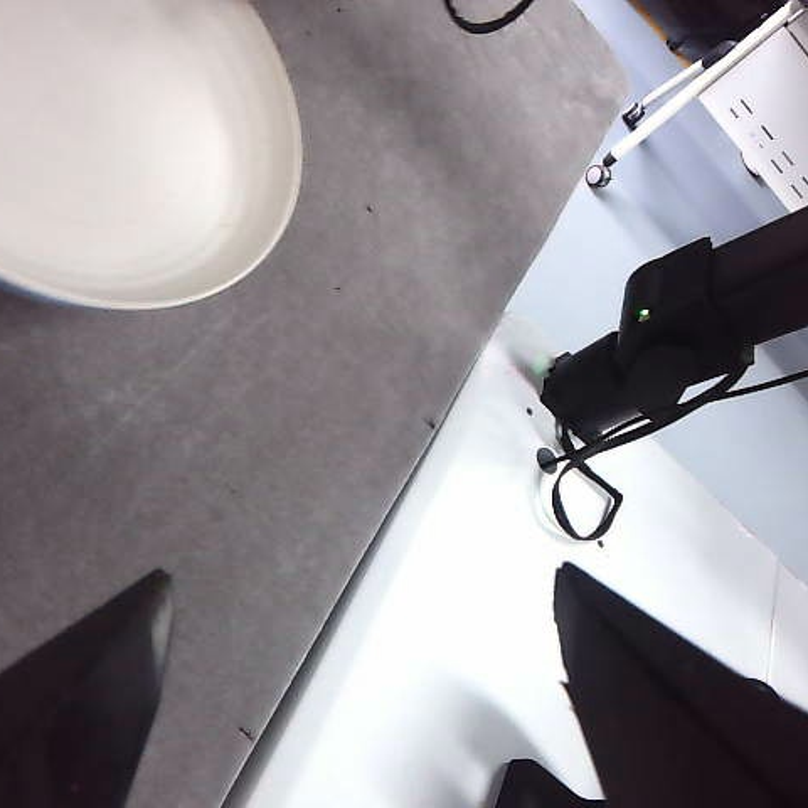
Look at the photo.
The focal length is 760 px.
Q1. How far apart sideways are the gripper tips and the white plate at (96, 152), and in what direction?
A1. 14.3 centimeters left

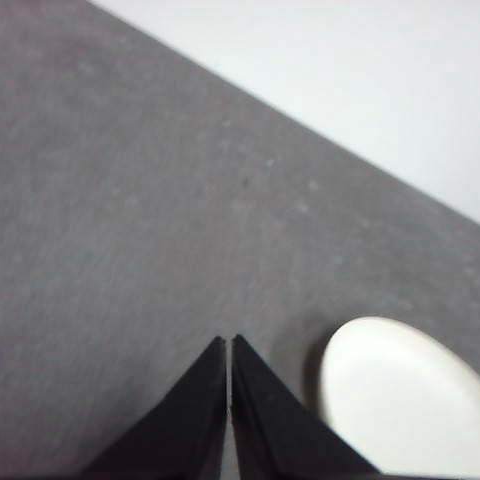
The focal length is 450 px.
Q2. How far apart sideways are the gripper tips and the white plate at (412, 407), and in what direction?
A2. 14.0 centimeters right

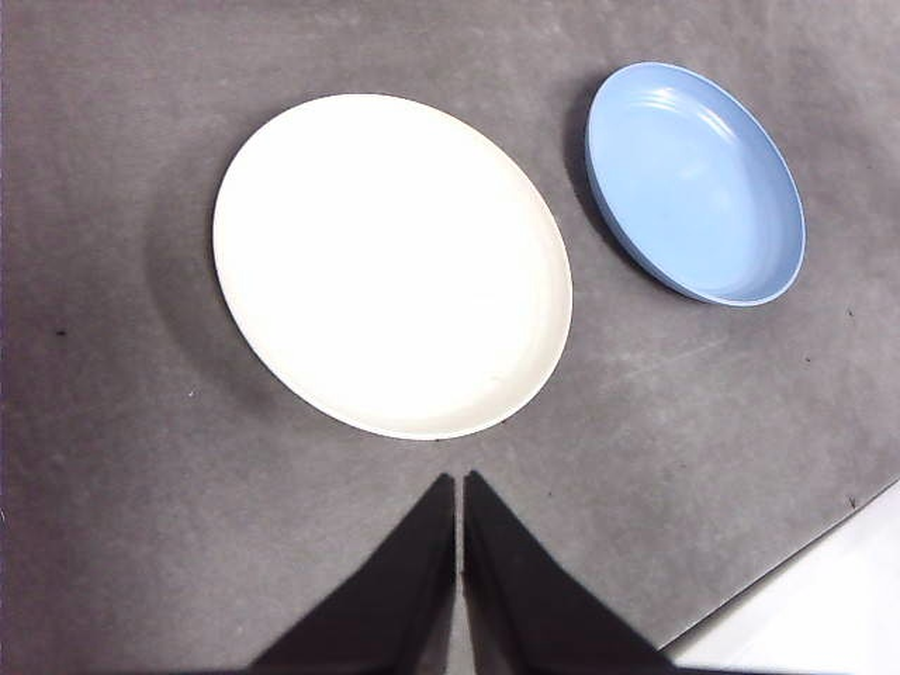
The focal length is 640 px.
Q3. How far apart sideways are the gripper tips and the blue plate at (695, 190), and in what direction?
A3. 18.2 centimeters right

